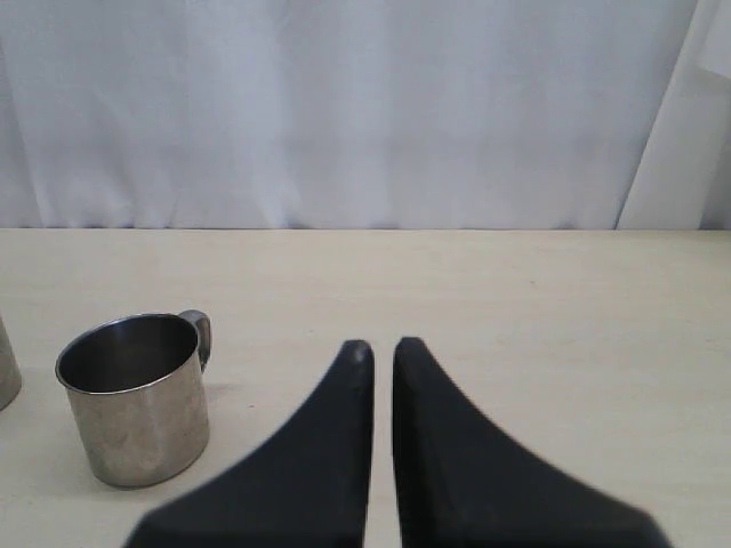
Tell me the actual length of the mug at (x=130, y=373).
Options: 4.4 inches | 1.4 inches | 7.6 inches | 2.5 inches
4.4 inches
